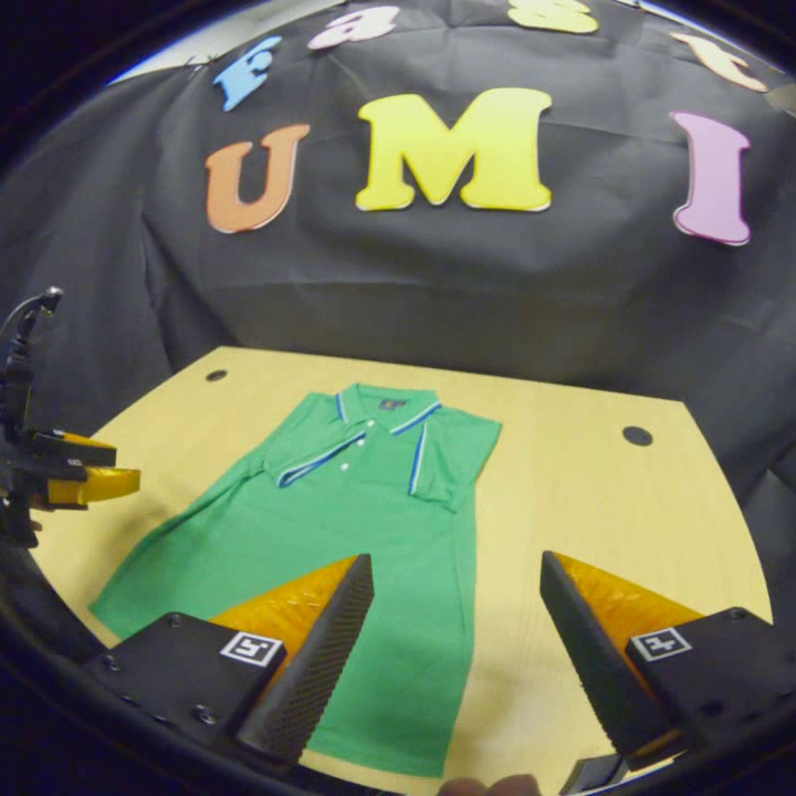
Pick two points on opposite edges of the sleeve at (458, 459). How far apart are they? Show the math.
True span ≈ 9.5 cm
Edge pixels: (416, 445), (482, 468)
Apparent span = √((482 - 416)² + (468 - 445)²) = 70 px
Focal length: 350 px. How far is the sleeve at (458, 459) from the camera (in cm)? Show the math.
Distance = focal length · true span / apparent span = 350 · 9.5 / 70 = 47.5 cm
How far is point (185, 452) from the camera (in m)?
0.439
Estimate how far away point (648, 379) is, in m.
0.606
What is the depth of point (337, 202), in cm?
53.0
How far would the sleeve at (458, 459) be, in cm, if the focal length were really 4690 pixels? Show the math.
Distance = focal length · true span / apparent span = 4690 · 9.5 / 70 = 636.5 cm
